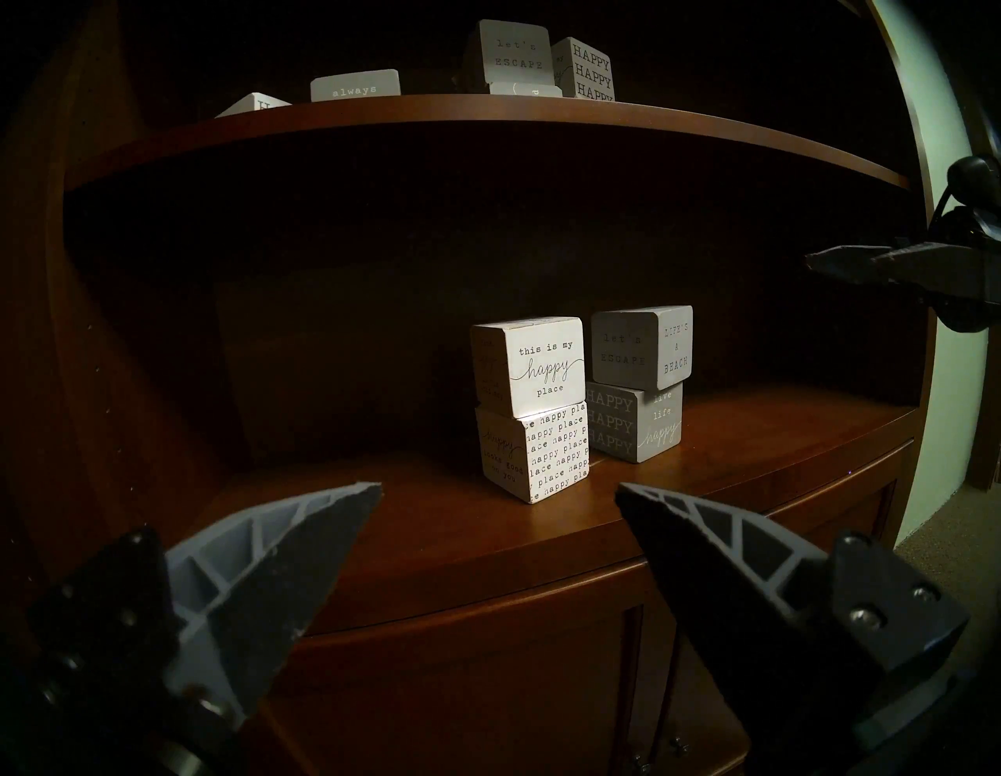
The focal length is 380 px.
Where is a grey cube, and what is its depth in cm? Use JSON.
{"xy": [634, 424], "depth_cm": 36.9}
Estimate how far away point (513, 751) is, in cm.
33.1
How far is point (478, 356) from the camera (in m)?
0.34
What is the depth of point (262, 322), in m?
0.46
